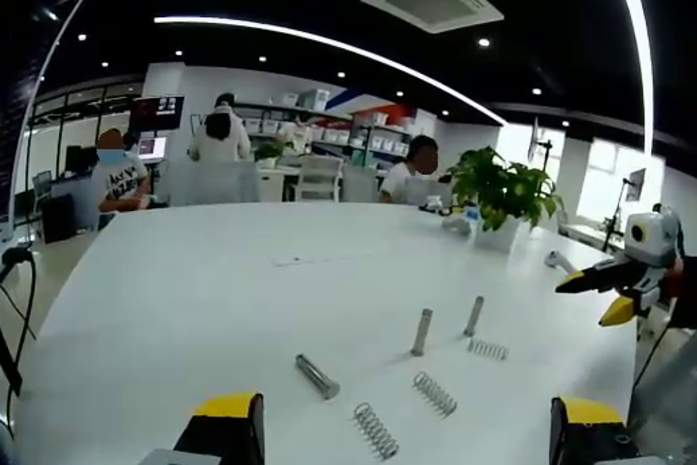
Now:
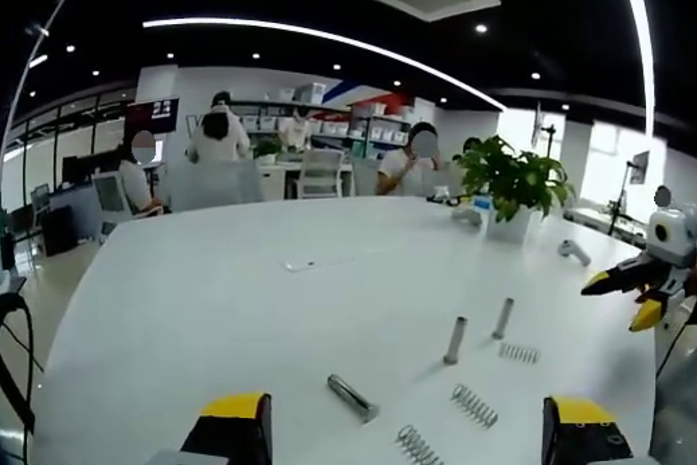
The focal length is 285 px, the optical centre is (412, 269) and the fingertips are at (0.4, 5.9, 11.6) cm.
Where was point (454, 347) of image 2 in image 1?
[421, 339]
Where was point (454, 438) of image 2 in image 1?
[412, 422]
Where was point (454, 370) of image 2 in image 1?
[420, 361]
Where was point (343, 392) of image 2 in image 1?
[309, 372]
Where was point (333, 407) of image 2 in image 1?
[297, 384]
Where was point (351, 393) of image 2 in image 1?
[315, 372]
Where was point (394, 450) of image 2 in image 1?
[350, 428]
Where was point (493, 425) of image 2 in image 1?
[452, 413]
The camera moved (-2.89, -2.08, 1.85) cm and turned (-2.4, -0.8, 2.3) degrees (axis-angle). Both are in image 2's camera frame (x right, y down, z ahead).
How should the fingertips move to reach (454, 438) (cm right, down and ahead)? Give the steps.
Same point in image 1: (412, 422)
Lens distortion: too large to triangulate
Estimated depth ≈ 21.4 cm
Right of the camera ≈ 3.7 cm
Down from the camera ≈ 14.6 cm
From the fingertips = (right, down, depth) − fingertips = (3.7, 14.6, 21.4) − (0.4, 5.9, 11.6) = (3.3, 8.7, 9.8) cm
Between the fingers? no
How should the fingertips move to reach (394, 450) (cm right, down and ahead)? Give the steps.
Same point in image 1: (350, 428)
Lens distortion: too large to triangulate
Estimated depth ≈ 19.6 cm
Right of the camera ≈ -1.5 cm
Down from the camera ≈ 14.6 cm
From the fingertips = (right, down, depth) − fingertips = (-1.5, 14.6, 19.6) − (0.4, 5.9, 11.6) = (-1.9, 8.7, 8.0) cm
Between the fingers? no
